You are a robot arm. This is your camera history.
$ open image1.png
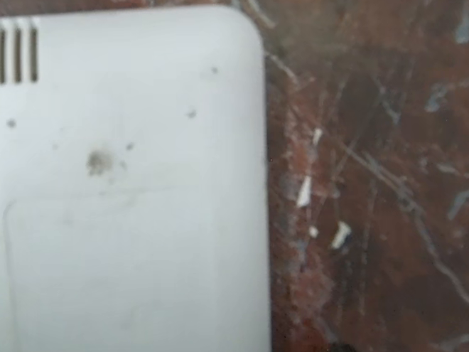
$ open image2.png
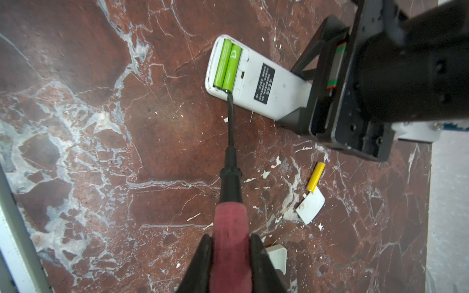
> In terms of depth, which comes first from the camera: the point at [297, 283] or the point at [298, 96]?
The point at [298, 96]
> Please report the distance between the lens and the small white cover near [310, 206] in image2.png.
About 9.6 inches
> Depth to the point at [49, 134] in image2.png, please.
About 5.0 inches
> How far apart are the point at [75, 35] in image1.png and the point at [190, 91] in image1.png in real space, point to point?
About 0.8 inches
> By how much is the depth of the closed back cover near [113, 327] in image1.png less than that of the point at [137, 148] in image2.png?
2.7 inches
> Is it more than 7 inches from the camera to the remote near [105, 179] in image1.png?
Nope
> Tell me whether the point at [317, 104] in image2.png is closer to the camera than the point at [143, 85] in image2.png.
Yep
